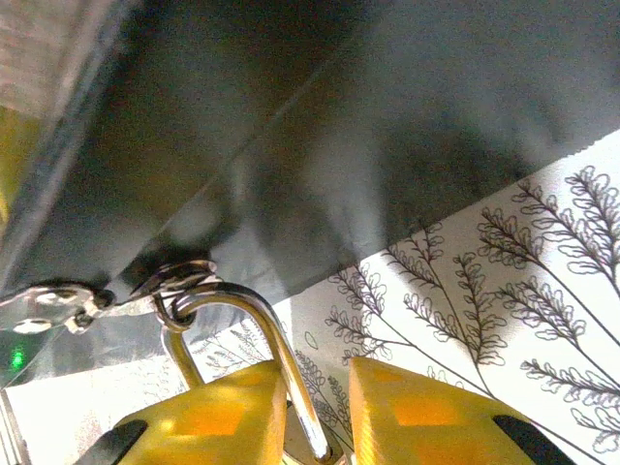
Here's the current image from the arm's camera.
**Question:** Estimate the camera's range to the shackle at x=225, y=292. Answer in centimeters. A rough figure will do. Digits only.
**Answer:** 8

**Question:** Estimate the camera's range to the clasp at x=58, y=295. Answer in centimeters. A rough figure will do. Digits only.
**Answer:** 7

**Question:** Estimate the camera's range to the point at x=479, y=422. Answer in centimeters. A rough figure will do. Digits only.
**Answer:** 6

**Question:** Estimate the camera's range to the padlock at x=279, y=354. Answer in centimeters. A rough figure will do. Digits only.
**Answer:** 9

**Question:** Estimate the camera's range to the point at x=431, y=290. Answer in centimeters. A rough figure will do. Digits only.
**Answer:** 10

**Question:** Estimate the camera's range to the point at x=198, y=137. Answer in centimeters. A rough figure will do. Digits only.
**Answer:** 5

